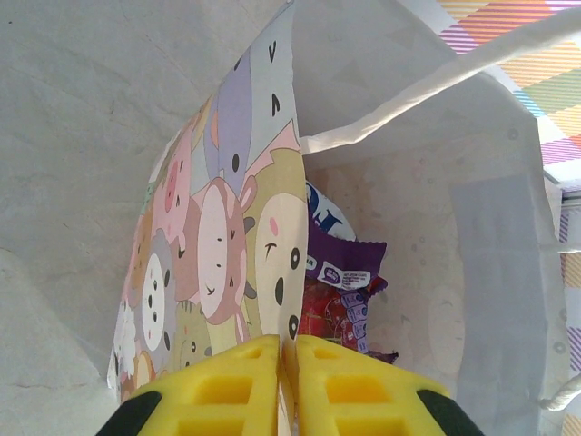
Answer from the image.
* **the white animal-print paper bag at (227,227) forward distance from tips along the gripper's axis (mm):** 42
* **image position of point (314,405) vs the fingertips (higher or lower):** lower
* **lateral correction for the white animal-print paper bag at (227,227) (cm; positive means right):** -2.1
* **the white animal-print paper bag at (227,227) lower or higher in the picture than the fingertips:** higher
